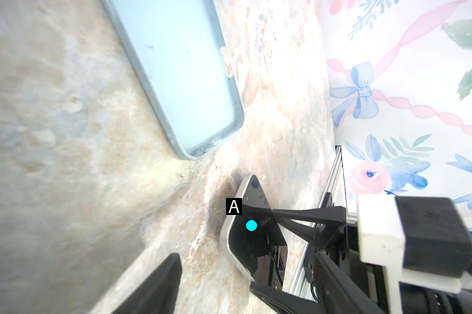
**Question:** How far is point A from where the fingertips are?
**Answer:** roughly 6.6cm

